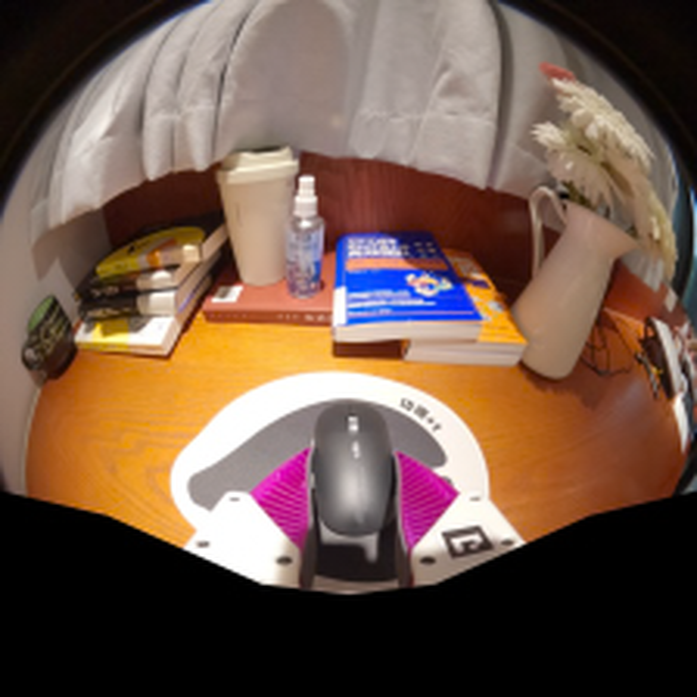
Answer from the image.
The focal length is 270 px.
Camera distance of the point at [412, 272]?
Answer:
305mm
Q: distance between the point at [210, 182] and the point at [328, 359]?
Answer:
321mm
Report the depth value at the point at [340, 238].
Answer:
389mm
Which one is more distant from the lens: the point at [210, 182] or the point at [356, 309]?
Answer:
The point at [210, 182]
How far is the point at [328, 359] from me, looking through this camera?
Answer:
278mm
